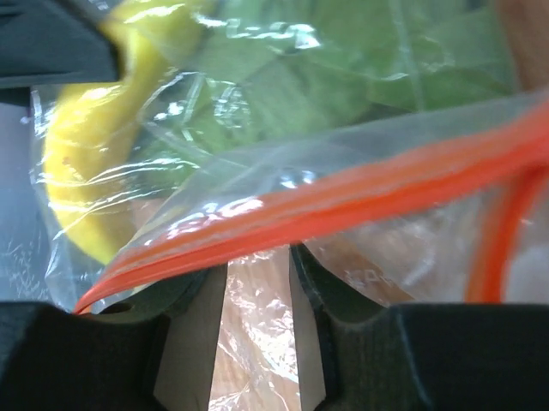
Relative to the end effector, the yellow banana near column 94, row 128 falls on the left.
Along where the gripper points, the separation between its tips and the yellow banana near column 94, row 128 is 0.024 meters.
